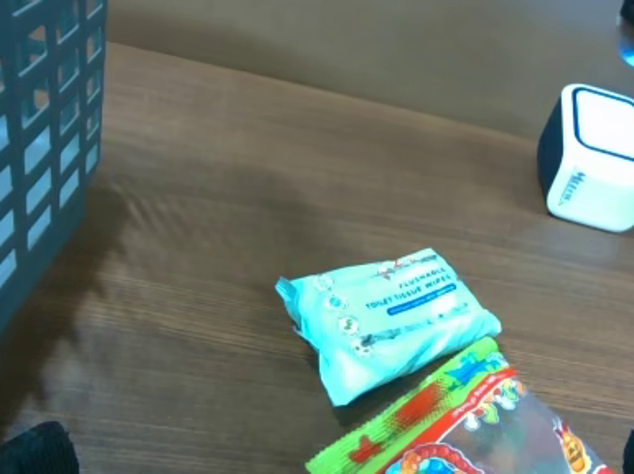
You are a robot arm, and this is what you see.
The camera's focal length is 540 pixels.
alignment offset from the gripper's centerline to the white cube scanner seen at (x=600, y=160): 0.21 m to the right and 0.05 m down
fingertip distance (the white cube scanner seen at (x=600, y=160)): 0.44 m
